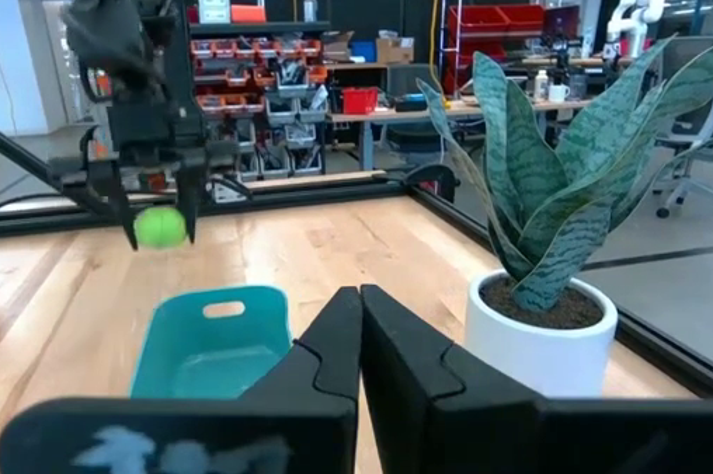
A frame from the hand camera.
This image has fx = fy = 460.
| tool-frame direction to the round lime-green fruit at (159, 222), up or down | down |
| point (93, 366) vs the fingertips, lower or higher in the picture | lower |
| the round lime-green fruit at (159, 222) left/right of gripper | left |
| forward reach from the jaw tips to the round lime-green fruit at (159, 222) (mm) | 303 |
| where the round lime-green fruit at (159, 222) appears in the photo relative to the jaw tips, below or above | above |
